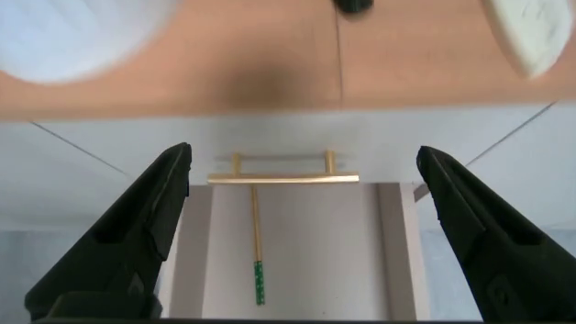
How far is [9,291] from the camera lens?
2.918 feet

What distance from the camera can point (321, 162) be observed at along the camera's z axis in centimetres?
28.5

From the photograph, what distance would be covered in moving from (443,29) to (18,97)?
27.0cm

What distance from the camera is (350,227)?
0.516 meters

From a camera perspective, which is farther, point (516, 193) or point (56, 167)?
point (516, 193)

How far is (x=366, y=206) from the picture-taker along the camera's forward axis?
523 mm

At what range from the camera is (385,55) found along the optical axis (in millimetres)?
183

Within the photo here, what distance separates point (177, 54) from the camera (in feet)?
0.624

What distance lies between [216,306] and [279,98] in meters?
0.440

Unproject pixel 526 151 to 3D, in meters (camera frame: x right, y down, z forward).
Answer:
(0.224, -0.009, 0.283)

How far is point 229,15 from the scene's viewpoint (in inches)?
7.95

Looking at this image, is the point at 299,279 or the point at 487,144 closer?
the point at 487,144

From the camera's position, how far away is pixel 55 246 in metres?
0.906

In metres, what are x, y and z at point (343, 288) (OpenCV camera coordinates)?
(0.090, 0.205, 0.488)

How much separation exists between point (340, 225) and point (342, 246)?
0.115 feet

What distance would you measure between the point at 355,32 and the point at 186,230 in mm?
332

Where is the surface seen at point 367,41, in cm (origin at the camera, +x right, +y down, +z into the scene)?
(4.9, -7.5, 18.7)

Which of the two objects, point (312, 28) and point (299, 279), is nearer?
point (312, 28)

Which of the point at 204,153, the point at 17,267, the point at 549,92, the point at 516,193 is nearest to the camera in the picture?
the point at 549,92

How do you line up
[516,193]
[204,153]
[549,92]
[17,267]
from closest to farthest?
1. [549,92]
2. [204,153]
3. [516,193]
4. [17,267]

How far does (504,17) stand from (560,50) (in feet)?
0.119

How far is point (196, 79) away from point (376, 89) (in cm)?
10.8

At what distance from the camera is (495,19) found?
0.188 m
